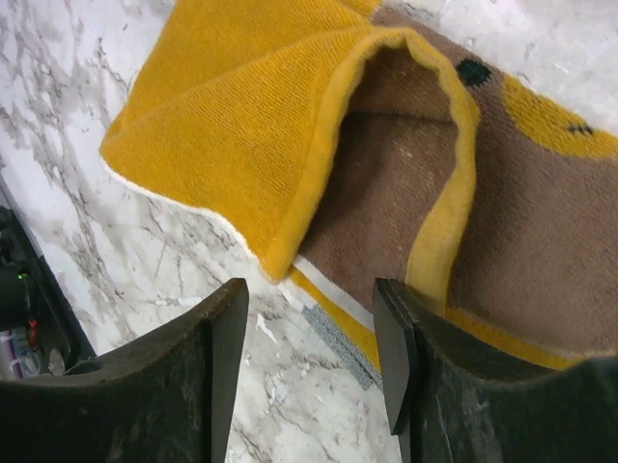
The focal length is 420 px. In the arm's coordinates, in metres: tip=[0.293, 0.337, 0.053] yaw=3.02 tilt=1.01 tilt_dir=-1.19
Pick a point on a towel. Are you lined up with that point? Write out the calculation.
Towel: pixel (314, 121)
Spot straight below the gripper: (345, 278)
Error right in the image: about 0.005 m, ignoring height (the point only appears left of the landing spot because of the viewpoint)
Error up in the image: about 0.056 m
Image right, in the arm's axes = (cos(yaw), sin(yaw)) = (cos(3.02), sin(3.02)) = (-0.993, 0.121)
Image up, in the arm's axes = (-sin(yaw), cos(yaw)) = (-0.121, -0.993)
Move = error right * image right + error up * image up = 0.005 * (-0.993, 0.121) + 0.056 * (-0.121, -0.993) = (-0.012, -0.055) m
Target = tip + move = (0.293, 0.337) + (-0.012, -0.055) = (0.281, 0.282) m
Distance to move = sqrt((-0.012)^2 + (-0.055)^2) = 0.056 m
Lined up (within 0.02 m)? 0.056 >= 0.02, so no
